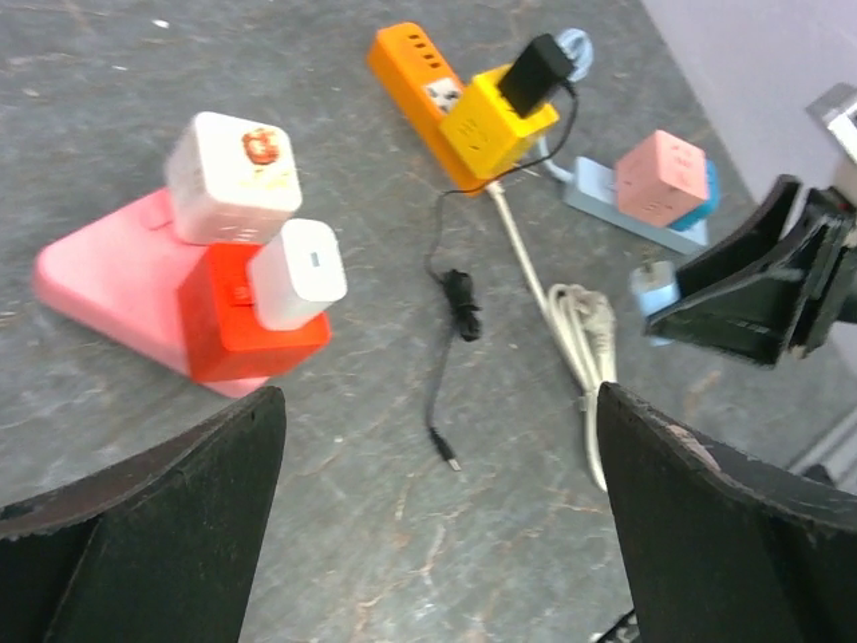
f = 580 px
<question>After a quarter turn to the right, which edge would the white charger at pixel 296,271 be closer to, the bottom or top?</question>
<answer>Top.</answer>
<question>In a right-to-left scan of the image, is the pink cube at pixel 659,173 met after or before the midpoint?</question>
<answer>Before.</answer>
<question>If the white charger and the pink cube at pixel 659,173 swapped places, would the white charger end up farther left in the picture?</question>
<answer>No.</answer>
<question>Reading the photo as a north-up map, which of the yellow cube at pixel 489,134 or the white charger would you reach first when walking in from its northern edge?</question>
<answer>The yellow cube.</answer>
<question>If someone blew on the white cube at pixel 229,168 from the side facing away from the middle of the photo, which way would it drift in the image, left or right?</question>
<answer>Right.</answer>
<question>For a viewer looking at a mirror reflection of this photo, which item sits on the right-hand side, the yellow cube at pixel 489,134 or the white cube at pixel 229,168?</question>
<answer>The white cube.</answer>
